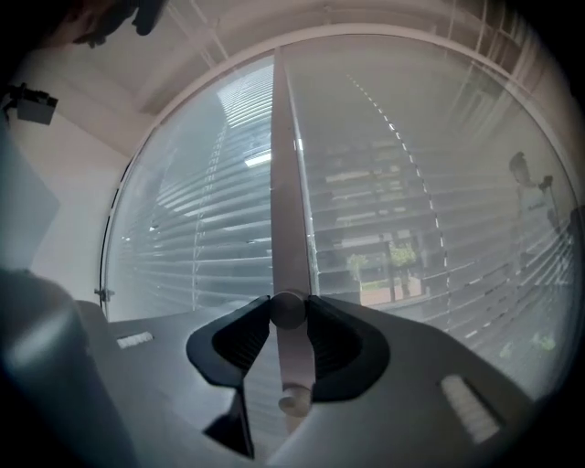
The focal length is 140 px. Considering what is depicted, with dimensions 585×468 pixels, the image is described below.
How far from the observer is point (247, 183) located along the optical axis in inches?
7.81

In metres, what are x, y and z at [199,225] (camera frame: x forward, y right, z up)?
(0.214, -0.152, 0.007)

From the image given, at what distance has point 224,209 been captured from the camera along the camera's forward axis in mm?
202

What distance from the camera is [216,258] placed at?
0.607 feet

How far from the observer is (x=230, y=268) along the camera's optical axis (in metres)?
0.172

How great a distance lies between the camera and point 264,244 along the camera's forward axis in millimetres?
164

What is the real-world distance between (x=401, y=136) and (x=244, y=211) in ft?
0.801

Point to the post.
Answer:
(288, 183)

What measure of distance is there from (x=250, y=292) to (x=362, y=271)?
128 millimetres

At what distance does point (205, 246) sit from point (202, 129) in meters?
0.371

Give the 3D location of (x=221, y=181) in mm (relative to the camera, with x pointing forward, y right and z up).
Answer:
(222, -116, 84)

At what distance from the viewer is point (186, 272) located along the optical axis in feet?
0.653

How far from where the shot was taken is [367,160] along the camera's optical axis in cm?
14.6

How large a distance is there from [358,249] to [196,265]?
0.233 meters

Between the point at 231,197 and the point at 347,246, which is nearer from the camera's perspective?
the point at 347,246

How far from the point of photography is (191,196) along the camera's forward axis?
0.243 meters

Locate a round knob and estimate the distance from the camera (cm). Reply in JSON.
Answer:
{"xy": [288, 310], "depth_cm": 10.0}

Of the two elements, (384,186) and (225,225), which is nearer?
(384,186)

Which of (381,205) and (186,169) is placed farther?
(186,169)
